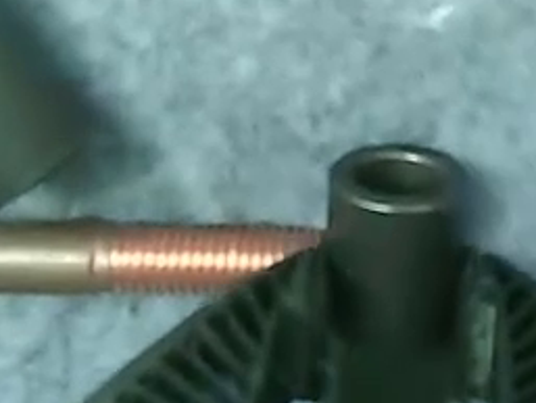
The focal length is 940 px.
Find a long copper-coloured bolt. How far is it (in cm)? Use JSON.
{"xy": [30, 257], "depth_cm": 11.5}
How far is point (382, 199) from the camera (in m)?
0.108
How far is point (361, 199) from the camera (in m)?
0.108
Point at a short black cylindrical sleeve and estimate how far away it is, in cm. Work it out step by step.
Pixel: (395, 230)
Opposite edges: (328, 289), (466, 289)
Size in the image = 466 - 328 = 138 px
True size ≈ 1.7 cm
Distance from the camera = focal length · true size / size in the image = 940 · 1.7 / 138 = 11.6 cm
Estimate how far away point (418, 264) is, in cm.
10.9
